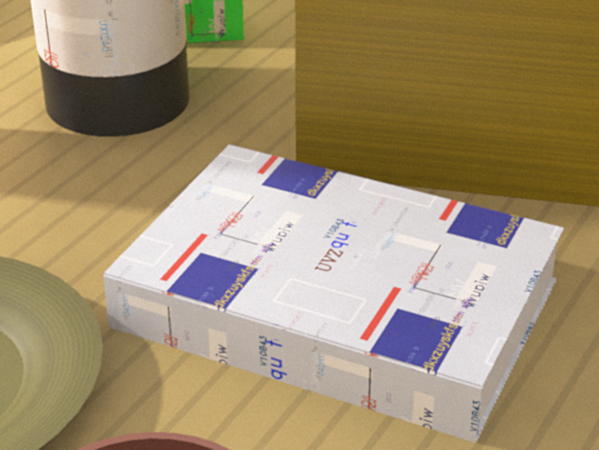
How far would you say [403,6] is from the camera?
2.134 feet

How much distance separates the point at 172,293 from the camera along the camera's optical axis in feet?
1.91

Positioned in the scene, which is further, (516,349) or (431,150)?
(431,150)

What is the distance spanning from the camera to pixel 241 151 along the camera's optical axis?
68.1 centimetres

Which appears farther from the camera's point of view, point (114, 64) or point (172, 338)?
point (114, 64)

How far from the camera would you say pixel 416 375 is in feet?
1.78

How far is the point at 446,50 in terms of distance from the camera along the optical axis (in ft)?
2.17

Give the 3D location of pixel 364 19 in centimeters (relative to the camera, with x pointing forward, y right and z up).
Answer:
(65.9, 3.3, 10.5)

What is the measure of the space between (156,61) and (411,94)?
15.6 cm

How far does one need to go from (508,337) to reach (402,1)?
0.606ft

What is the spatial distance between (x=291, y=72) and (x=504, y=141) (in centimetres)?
18.5

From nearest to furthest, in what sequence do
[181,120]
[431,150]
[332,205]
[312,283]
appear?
[312,283]
[332,205]
[431,150]
[181,120]

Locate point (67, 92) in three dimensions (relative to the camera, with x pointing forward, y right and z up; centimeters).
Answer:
(74.5, -13.4, 7.7)

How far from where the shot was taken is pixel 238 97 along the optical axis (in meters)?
0.79

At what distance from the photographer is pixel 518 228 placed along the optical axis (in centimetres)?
62.3

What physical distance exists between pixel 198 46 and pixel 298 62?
18.3cm

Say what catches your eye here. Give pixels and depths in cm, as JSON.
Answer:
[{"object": "book", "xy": [340, 287], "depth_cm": 58.6}]

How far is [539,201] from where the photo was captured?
0.70m
